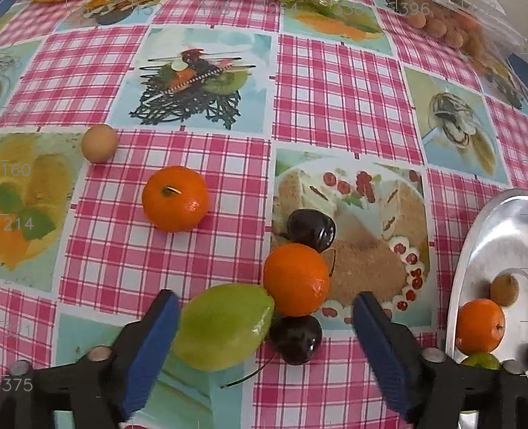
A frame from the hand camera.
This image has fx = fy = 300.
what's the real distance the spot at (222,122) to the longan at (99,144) ~8.6 centimetres
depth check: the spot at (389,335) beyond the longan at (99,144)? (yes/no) No
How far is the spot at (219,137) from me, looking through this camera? ~19.7 centimetres
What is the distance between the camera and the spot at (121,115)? ~19.6 centimetres
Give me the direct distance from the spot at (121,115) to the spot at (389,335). ~21.6 centimetres
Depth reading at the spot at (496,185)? ~22.2 centimetres
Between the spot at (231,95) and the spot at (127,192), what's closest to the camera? The spot at (127,192)
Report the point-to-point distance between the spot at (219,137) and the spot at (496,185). ~25.5 centimetres
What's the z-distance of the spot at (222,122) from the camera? ~20.2 centimetres
